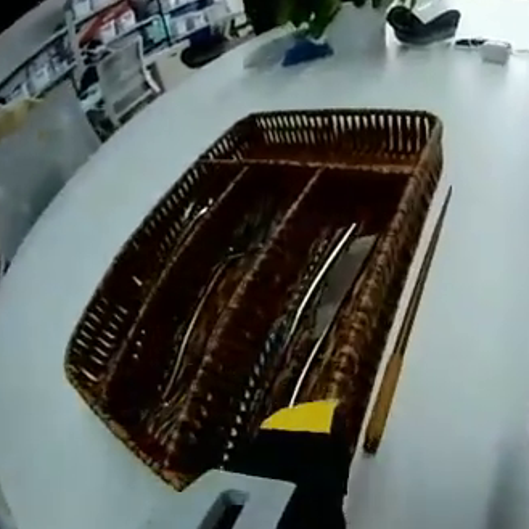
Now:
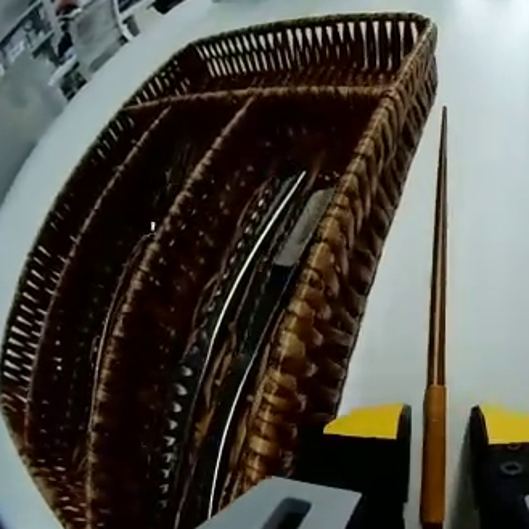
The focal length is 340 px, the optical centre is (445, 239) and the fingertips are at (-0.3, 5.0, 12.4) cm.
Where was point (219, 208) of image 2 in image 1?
[293, 241]
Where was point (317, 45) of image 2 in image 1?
[355, 129]
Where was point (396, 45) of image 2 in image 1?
[413, 134]
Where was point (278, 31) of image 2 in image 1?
[325, 116]
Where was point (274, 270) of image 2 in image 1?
[335, 284]
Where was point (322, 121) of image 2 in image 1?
[364, 187]
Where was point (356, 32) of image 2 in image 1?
[384, 123]
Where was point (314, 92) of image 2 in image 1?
[364, 169]
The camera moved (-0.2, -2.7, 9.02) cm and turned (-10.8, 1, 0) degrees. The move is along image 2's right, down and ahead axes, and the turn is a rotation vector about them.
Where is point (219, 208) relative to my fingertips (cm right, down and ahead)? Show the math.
Same point in image 1: (293, 241)
Lens distortion: too large to triangulate
Depth ≈ 14.3 cm
Right of the camera ≈ -11.4 cm
Down from the camera ≈ -1.6 cm
From the fingertips = (right, down, depth) − fingertips = (-11.4, -1.6, 14.3) − (-0.3, 5.0, 12.4) = (-11.1, -6.6, 1.9) cm
Would the fingertips close on that exact spot? no
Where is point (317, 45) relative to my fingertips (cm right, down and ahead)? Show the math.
Same point in image 1: (355, 129)
Lens distortion: too large to triangulate
Depth ≈ 21.9 cm
Right of the camera ≈ -9.9 cm
Down from the camera ≈ -15.0 cm
From the fingertips = (right, down, depth) − fingertips = (-9.9, -15.0, 21.9) − (-0.3, 5.0, 12.4) = (-9.6, -20.0, 9.5) cm
Would the fingertips close on that exact spot? no
